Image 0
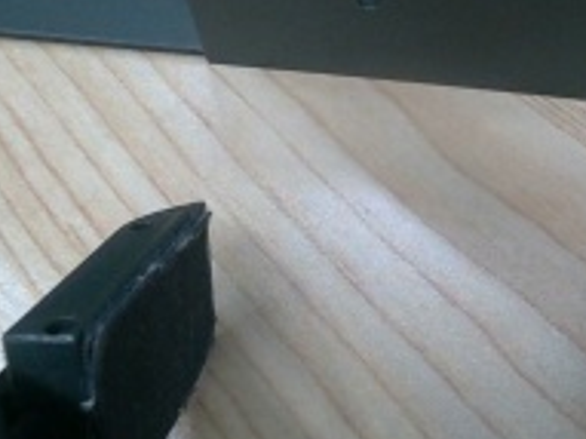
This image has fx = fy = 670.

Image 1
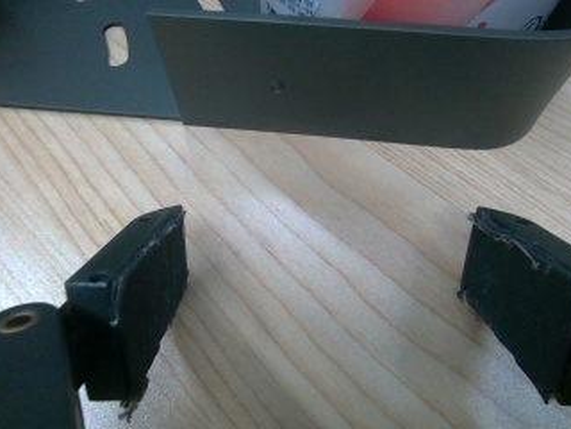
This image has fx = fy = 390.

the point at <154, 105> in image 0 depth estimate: 130 mm
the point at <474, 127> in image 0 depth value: 119 mm
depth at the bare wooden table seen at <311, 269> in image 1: 106 mm
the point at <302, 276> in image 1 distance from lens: 105 mm
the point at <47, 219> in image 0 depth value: 121 mm
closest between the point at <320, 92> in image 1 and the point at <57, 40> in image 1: the point at <320, 92> in image 1
